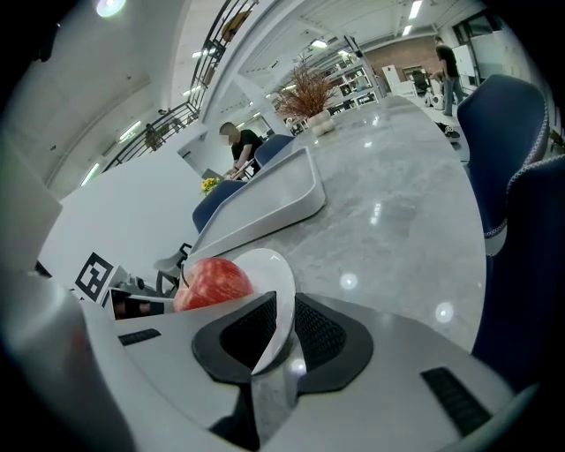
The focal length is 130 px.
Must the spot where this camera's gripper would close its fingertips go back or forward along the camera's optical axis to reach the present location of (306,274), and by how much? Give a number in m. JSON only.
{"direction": "forward", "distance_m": 0.023}

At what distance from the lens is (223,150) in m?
4.271

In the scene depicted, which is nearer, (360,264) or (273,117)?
(360,264)

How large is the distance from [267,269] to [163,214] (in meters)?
2.991

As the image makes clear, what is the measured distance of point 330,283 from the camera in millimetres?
109

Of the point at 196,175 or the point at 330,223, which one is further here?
the point at 196,175

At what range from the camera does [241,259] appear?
0.185 meters

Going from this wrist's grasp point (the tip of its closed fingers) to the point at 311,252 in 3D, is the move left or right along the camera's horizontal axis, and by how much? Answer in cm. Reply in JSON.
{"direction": "right", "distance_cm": 3.7}

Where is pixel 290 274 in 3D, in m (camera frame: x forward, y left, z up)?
(0.135, -0.008, -0.049)

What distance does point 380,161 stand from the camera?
0.541ft

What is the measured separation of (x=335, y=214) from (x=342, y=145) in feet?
0.777

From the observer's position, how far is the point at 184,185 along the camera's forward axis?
7.677 ft

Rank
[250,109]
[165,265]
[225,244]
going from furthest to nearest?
[250,109]
[165,265]
[225,244]

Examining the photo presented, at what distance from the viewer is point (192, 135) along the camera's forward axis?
9.991ft

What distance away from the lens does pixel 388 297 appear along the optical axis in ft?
0.244

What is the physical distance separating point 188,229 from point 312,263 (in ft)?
9.873

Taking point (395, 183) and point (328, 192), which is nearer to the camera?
point (395, 183)

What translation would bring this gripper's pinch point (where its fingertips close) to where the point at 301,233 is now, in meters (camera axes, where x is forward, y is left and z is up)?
(0.066, -0.030, 0.046)

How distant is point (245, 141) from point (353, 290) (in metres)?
1.740

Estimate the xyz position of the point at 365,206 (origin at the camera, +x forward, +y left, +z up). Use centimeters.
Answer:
(13.8, -9.3, 2.5)

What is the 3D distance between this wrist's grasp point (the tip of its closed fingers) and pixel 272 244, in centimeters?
9.3

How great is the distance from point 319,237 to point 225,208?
1.336 ft

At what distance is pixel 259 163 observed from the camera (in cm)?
67.8

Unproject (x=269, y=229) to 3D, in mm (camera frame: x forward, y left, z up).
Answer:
(202, 21, -1)

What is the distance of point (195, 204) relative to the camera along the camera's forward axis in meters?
2.506

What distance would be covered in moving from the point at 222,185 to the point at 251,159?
38.96 inches

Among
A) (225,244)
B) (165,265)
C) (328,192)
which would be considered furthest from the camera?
(165,265)
